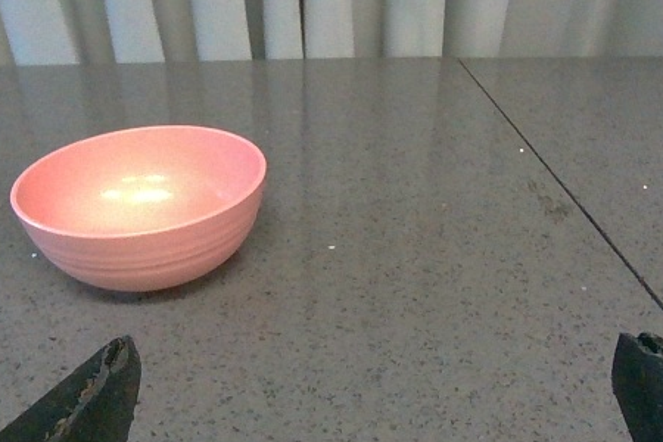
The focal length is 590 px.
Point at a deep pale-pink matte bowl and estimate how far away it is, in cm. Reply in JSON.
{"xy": [139, 209], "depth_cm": 39.3}
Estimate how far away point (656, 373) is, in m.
0.089
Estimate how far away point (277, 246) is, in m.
0.366
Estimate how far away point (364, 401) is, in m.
0.255
